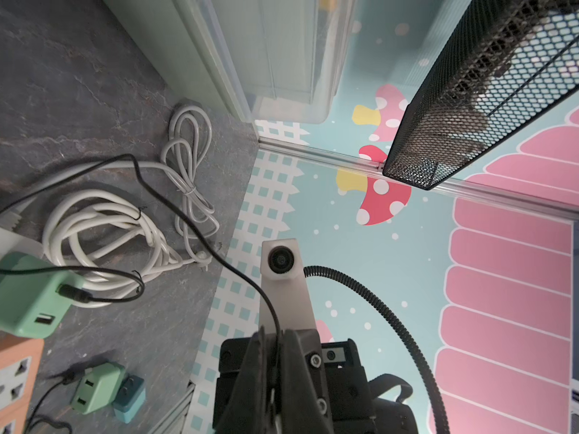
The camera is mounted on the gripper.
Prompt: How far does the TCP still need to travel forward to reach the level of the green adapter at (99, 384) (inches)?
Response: 4.3in

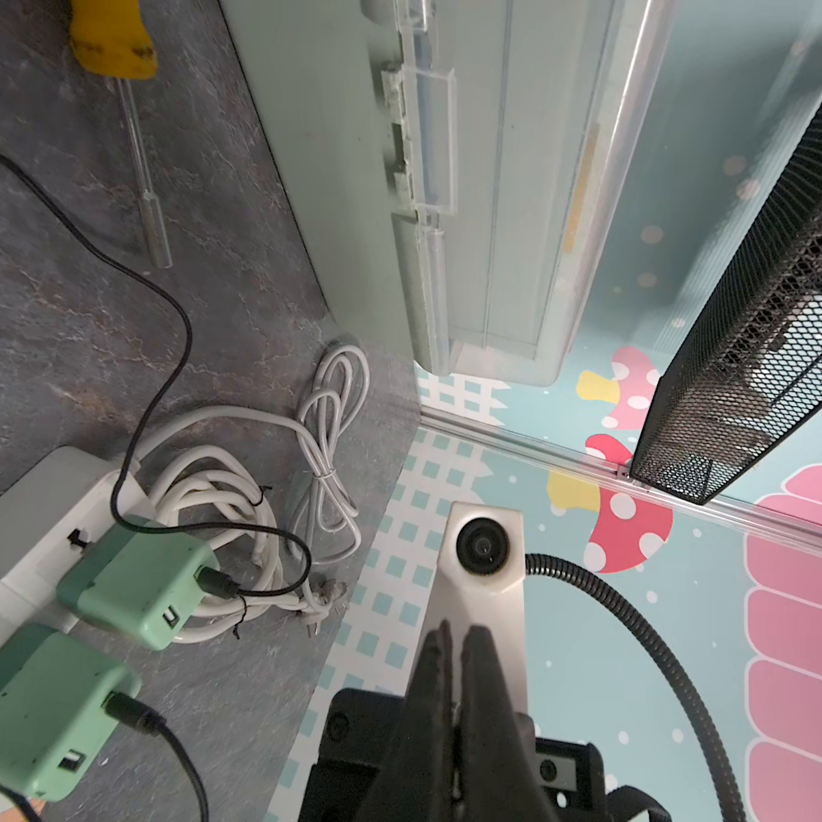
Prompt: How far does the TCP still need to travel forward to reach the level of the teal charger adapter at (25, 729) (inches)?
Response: 1.2in

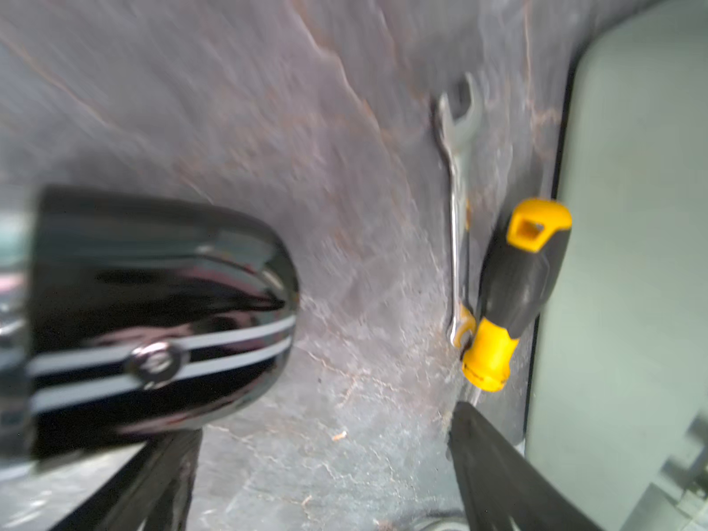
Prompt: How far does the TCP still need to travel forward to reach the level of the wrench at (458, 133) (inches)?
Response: 2.7in

